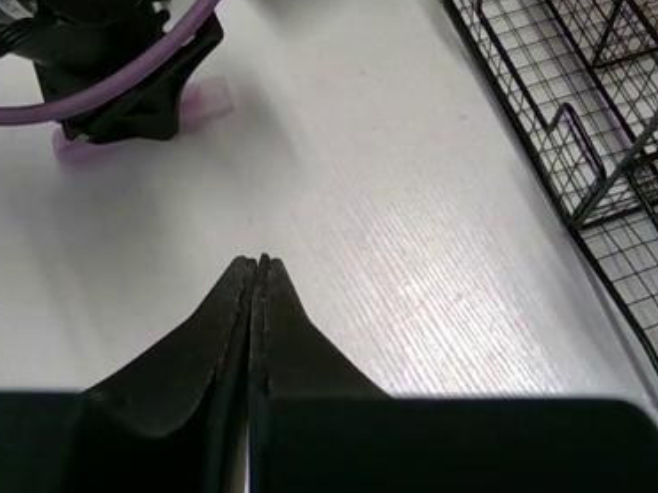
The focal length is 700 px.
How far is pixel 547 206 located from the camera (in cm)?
40.5

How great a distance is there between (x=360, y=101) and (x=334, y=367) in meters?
0.36

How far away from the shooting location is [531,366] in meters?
0.37

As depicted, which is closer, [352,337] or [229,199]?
[352,337]

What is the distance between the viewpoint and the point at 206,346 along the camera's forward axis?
95mm

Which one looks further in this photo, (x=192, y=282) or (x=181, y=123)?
(x=181, y=123)

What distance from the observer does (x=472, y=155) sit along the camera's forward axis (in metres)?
0.42

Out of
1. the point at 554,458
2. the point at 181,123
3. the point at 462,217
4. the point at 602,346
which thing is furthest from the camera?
the point at 181,123

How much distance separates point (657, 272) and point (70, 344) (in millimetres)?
328

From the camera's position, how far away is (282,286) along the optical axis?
0.13 meters

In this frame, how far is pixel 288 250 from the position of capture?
40.5 cm

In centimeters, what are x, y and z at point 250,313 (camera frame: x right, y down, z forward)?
(-1.2, 1.0, 11.1)

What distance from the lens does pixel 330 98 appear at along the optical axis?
1.441 ft

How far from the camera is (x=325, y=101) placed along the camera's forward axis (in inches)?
17.25

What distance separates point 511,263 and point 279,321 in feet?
1.01

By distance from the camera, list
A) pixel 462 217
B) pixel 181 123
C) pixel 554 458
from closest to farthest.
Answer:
1. pixel 554 458
2. pixel 462 217
3. pixel 181 123

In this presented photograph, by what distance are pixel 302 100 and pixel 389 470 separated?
421 millimetres

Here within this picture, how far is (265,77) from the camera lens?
1.472ft

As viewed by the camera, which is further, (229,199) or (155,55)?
(229,199)

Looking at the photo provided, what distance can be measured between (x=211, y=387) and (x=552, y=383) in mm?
322

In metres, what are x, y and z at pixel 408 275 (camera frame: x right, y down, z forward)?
(0.044, 0.016, 0.396)

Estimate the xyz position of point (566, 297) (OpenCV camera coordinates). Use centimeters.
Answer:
(12.8, 2.7, 38.6)

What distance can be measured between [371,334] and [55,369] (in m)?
0.18
